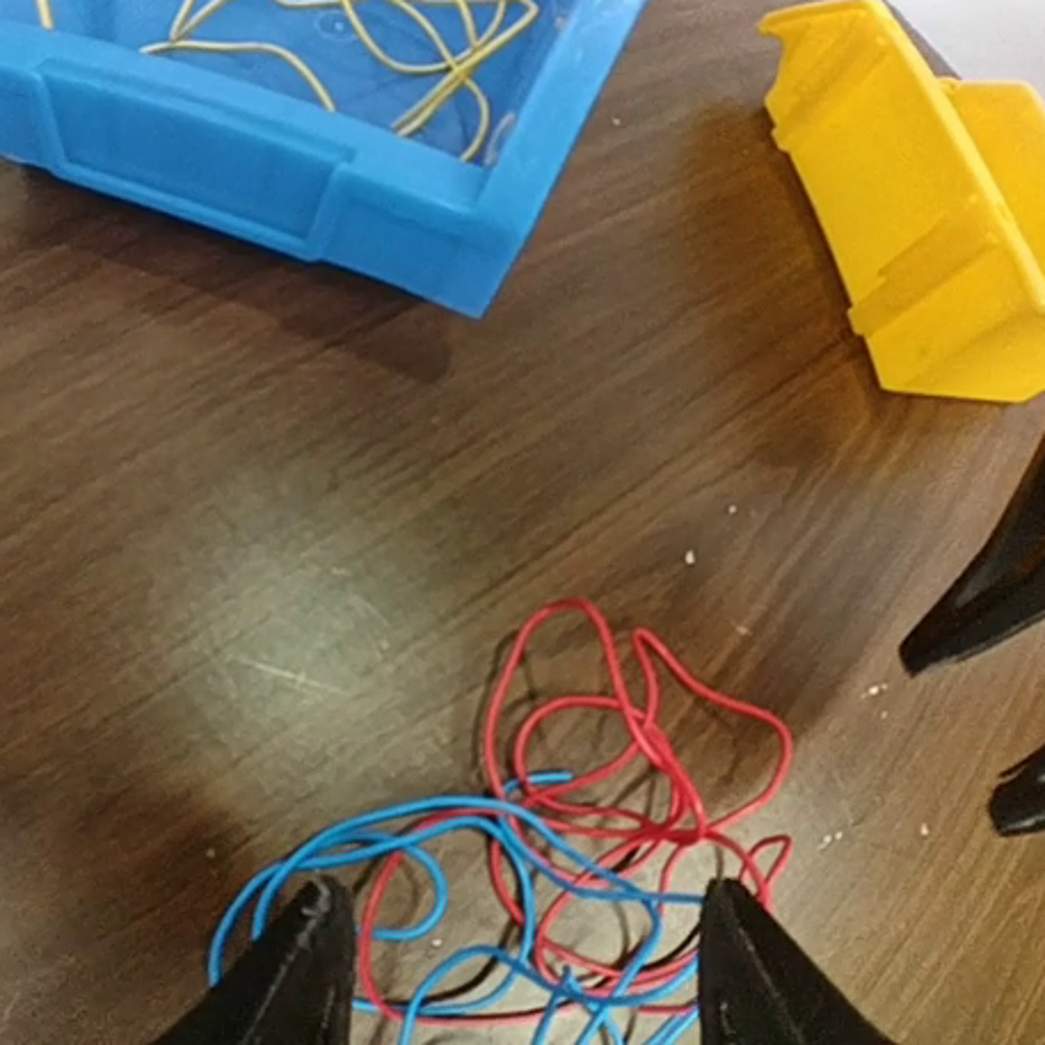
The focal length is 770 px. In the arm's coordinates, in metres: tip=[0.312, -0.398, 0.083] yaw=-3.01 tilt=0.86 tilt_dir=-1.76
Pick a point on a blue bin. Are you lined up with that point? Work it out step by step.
Blue bin: pixel (216, 140)
Spot straight below the gripper: (416, 875)
Error right in the image ≈ -0.064 m
Error up in the image ≈ 0.138 m
Image right, in the arm's axes = (cos(yaw), sin(yaw)) = (cos(-3.01), sin(-3.01)) = (-0.991, -0.131)
Image up, in the arm's axes = (-sin(yaw), cos(yaw)) = (0.131, -0.991)
Move = error right · image right + error up · image up = -0.064 · (-0.991, -0.131) + 0.138 · (0.131, -0.991) = (0.082, -0.128) m
Goal = tip + move = (0.312, -0.398) + (0.082, -0.128) = (0.394, -0.526) m
Length of the move = √(0.082² + (-0.128)²) = 0.152 m
Lined up (within 0.02 m)? 0.152 ≥ 0.02, so no
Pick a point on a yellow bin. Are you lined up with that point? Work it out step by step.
Yellow bin: pixel (984, 266)
Spot straight below the gripper: (416, 875)
Error right in the image ≈ 0.151 m
Error up in the image ≈ 0.162 m
Image right, in the arm's axes = (cos(yaw), sin(yaw)) = (cos(-3.01), sin(-3.01)) = (-0.991, -0.131)
Image up, in the arm's axes = (-sin(yaw), cos(yaw)) = (0.131, -0.991)
Move = error right · image right + error up · image up = 0.151 · (-0.991, -0.131) + 0.162 · (0.131, -0.991) = (-0.128, -0.180) m
Goal = tip + move = (0.312, -0.398) + (-0.128, -0.180) = (0.184, -0.578) m
Length of the move = √((-0.128)² + (-0.180)²) = 0.221 m
Lined up (within 0.02 m)? 0.221 ≥ 0.02, so no
